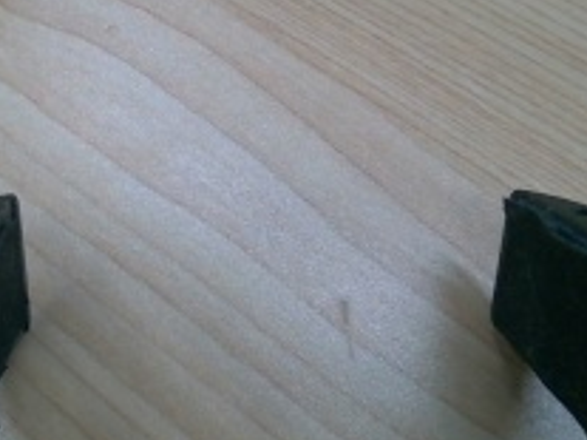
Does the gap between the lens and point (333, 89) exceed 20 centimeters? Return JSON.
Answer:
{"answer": false}
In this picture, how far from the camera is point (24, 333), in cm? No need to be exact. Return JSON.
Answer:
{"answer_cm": 10}
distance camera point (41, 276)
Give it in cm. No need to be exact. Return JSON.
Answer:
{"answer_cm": 10}
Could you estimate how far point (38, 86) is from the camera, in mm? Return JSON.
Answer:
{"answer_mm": 119}
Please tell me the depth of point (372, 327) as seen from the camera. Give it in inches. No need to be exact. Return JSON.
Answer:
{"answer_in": 4}
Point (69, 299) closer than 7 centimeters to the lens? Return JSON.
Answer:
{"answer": false}
